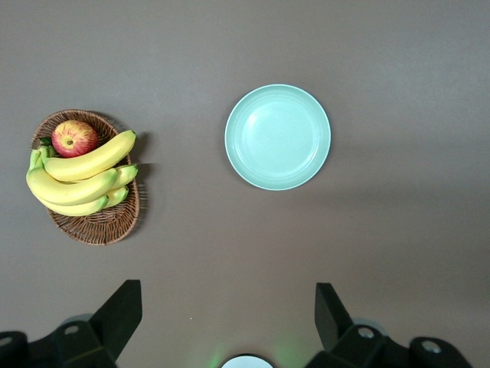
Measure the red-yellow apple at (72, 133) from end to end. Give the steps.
Real size ≈ 6.5 cm
Endpoints: (68, 120), (80, 155)
Apparent size = √((80 - 68)² + (155 - 120)²) = 37 px
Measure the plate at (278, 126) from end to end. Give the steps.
Real size ≈ 19.8 cm
Endpoints: (277, 84), (277, 190)
Apparent size = 190 - 84 = 106 px
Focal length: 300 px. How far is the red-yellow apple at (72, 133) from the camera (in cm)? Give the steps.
Depth = focal length × real size / apparent size = 300 × 6.5 / 37 = 52.7 cm
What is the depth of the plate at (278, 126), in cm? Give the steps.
Depth = focal length × real size / apparent size = 300 × 19.8 / 106 = 56.0 cm
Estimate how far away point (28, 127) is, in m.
0.605
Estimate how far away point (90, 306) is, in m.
0.698
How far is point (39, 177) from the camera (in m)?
0.536
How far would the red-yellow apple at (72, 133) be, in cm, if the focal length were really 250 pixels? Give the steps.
Depth = focal length × real size / apparent size = 250 × 6.5 / 37 = 43.9 cm
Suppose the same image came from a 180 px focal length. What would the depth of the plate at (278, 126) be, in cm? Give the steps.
Depth = focal length × real size / apparent size = 180 × 19.8 / 106 = 33.6 cm
